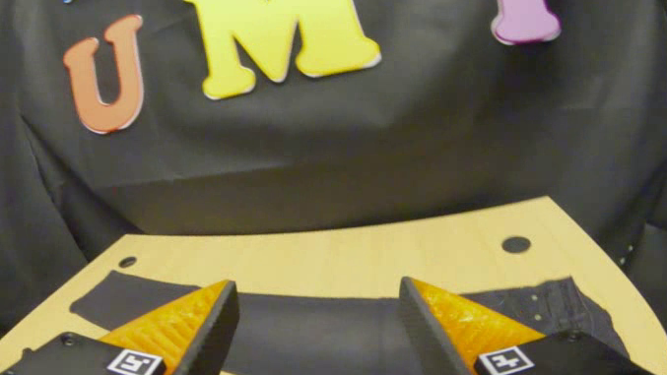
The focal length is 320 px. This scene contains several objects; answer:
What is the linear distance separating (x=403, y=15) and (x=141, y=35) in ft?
1.586

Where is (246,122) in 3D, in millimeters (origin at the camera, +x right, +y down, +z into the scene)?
(-148, -124, 513)

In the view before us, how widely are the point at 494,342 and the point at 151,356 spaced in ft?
0.354

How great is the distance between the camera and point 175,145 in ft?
1.737

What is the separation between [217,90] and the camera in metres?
0.484

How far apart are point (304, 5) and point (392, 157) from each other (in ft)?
1.064

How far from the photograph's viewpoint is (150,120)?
523 millimetres

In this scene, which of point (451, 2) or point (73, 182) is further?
point (73, 182)

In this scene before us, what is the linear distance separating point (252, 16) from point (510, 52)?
438 mm

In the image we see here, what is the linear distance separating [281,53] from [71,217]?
670mm

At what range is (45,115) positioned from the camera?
51.7 cm

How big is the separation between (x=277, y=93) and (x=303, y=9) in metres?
0.166

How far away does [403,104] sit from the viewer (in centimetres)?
47.8

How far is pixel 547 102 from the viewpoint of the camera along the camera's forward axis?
1.486 ft

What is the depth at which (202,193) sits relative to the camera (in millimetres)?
579

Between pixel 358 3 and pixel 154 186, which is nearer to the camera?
pixel 358 3

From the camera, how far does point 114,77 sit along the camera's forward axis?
1.634 feet

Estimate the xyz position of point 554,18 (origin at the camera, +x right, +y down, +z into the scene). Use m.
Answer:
(0.407, -0.326, 0.385)

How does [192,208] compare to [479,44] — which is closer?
[479,44]

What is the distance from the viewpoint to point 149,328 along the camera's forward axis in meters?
0.093

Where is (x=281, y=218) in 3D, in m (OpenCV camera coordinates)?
(-0.098, 0.067, 0.592)
